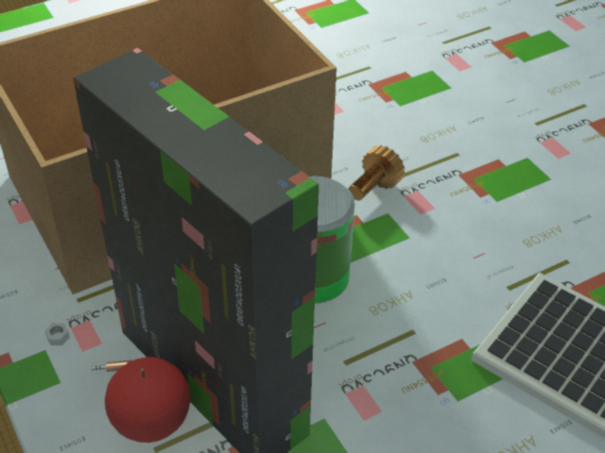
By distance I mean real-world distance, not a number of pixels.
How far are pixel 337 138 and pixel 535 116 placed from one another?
0.245 m

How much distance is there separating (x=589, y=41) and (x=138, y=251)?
0.765 meters

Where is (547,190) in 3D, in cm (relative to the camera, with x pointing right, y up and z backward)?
(27.4, 4.1, -105.9)

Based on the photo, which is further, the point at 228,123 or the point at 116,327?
the point at 116,327

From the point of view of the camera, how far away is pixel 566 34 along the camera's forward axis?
127.5cm

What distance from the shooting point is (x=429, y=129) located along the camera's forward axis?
113.0 cm

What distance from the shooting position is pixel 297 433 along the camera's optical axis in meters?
0.812

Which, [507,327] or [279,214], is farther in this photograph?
[507,327]

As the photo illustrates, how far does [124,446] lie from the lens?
0.822 metres

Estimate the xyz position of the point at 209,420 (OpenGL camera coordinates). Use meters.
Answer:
(-0.082, -0.171, -0.837)

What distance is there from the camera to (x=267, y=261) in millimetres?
626

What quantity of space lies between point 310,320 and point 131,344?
0.253 metres

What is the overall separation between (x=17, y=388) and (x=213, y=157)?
14.18 inches

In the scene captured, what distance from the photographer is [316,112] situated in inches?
37.58

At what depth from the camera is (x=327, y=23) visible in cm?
128.6

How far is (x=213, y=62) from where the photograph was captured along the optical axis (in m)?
1.102

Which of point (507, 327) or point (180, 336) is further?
point (507, 327)
